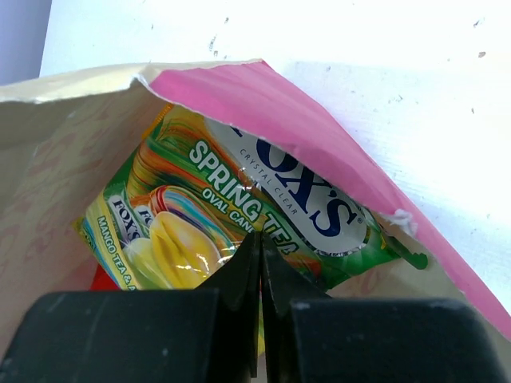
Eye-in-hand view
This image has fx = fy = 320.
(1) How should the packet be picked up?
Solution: Pinch it gently by a loose edge or fold and lift it clear of the container's rim, without squeezing hard enough to tear the wrapper.
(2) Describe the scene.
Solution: A shiny, colourful candy packet lies inside an open container with pale inner walls and a pink edge, resting against a white surface. Dark gripper fingers reach in from the bottom of the view. Something red and a bit of yellow also show beside the packet.
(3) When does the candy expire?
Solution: I can't tell, as no expiry date can be read in the photo.
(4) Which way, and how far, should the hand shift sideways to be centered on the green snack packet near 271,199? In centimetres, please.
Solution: Right by 0.6 centimetres
